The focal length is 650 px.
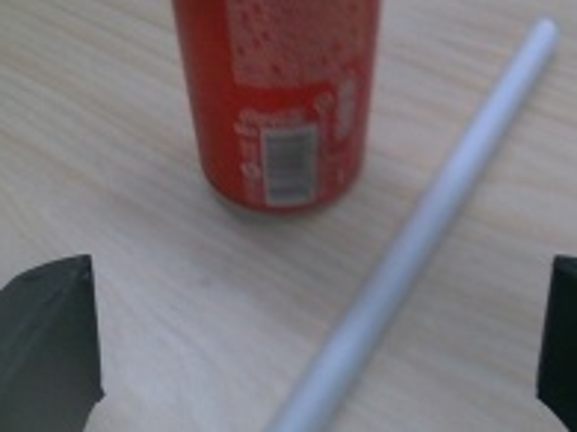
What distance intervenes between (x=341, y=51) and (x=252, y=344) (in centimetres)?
8.6

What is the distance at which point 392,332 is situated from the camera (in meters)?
0.189

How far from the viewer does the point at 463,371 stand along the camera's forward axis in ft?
0.593

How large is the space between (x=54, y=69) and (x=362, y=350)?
17.5 centimetres

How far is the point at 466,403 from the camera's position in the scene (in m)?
0.175

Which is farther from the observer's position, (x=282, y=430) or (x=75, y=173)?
(x=75, y=173)

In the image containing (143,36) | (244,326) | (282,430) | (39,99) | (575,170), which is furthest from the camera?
(143,36)

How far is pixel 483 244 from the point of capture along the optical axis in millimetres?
208

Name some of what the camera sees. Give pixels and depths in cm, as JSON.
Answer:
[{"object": "upright red can", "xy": [279, 39], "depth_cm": 16.7}, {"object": "straw", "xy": [383, 288], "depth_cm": 19.5}]

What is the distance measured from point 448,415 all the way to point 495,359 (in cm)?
2.3

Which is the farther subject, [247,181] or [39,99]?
[39,99]

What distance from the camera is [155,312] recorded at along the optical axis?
19.3cm

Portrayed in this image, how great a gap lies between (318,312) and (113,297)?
0.063 m

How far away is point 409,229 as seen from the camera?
20.9 cm

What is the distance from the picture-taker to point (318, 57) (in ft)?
0.564

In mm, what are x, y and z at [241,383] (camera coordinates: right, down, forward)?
(-13, 47, 179)

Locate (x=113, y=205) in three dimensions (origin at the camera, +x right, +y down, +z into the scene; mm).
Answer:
(-60, -3, 220)

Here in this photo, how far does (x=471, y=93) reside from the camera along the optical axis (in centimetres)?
25.1
